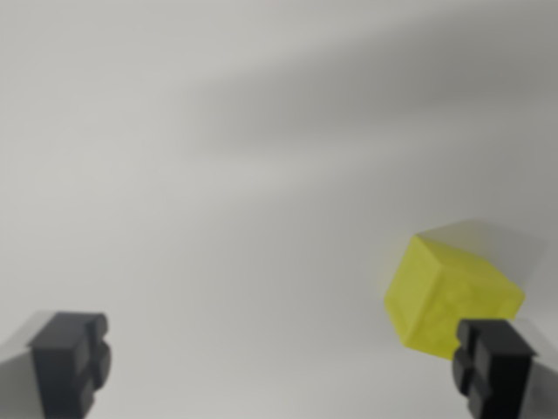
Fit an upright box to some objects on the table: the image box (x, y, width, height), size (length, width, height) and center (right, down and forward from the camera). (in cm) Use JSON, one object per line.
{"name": "yellow cube", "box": [384, 236, 141, 123], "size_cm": [5.7, 5.6, 5.3], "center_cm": [10.5, 5.4, 27.8]}

